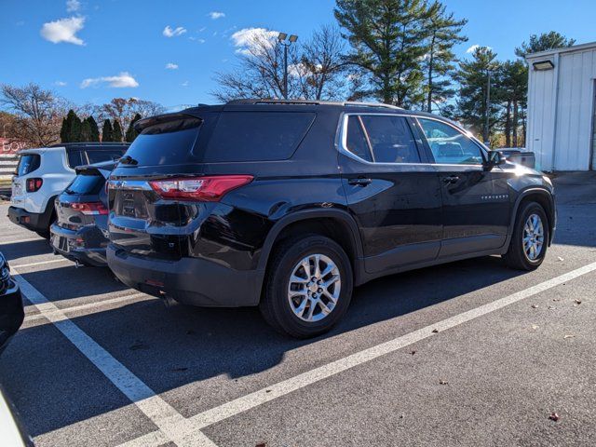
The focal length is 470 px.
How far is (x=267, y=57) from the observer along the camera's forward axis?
2955 centimetres

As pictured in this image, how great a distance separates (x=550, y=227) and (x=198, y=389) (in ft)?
16.6

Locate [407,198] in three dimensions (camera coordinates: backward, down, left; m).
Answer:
(-4.43, -0.23, -1.03)

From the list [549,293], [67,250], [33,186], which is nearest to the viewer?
[549,293]

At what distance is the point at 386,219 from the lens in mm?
4262

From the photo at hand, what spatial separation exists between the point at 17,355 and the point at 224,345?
1.66m

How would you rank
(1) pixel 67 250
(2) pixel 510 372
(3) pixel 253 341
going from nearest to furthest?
(2) pixel 510 372 < (3) pixel 253 341 < (1) pixel 67 250

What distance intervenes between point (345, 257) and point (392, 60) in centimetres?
3612

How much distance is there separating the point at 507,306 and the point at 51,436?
154 inches

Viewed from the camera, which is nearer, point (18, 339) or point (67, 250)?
point (18, 339)

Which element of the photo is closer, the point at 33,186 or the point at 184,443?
the point at 184,443

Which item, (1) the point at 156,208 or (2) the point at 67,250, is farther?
(2) the point at 67,250

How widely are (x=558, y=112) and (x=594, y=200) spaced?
6756 mm

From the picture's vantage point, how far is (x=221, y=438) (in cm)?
257

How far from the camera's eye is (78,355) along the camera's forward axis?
3748 millimetres

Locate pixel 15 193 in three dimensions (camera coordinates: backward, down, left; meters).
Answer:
(-8.84, -0.57, 5.31)

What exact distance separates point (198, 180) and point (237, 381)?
4.69 ft

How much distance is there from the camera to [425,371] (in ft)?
10.7

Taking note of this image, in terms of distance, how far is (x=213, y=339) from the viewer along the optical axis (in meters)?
3.99

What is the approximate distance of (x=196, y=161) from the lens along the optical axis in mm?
3434

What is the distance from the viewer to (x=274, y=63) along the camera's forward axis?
2977 centimetres

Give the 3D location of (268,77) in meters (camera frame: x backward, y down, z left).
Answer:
(-30.02, -9.29, 1.87)

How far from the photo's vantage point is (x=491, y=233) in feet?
17.4
